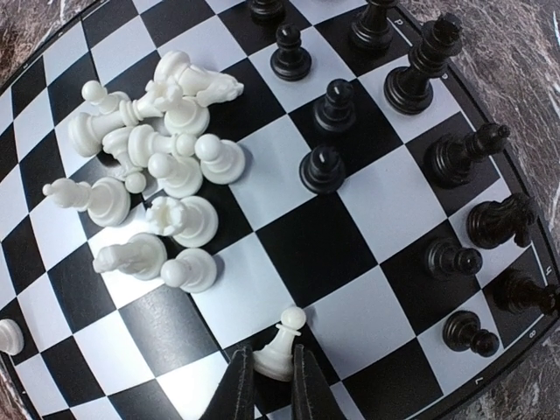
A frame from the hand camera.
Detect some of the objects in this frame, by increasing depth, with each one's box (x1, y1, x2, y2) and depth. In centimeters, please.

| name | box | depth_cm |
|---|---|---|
| black chess pawn | [466, 192, 536, 249] | 8.4 |
| black chess pawn | [443, 311, 500, 357] | 8.4 |
| black chess pawn | [299, 145, 346, 194] | 8.5 |
| black chess pawn | [425, 238, 483, 281] | 8.6 |
| black chess pawn | [425, 123, 510, 188] | 8.9 |
| black chess pawn | [384, 13, 462, 115] | 9.2 |
| black chess pawn | [313, 79, 356, 133] | 9.2 |
| black chess pawn | [350, 0, 398, 52] | 9.7 |
| round chess board | [0, 0, 558, 420] | 10.1 |
| black chess pawn | [270, 24, 312, 81] | 10.1 |
| white chess knight | [154, 51, 244, 107] | 10.2 |

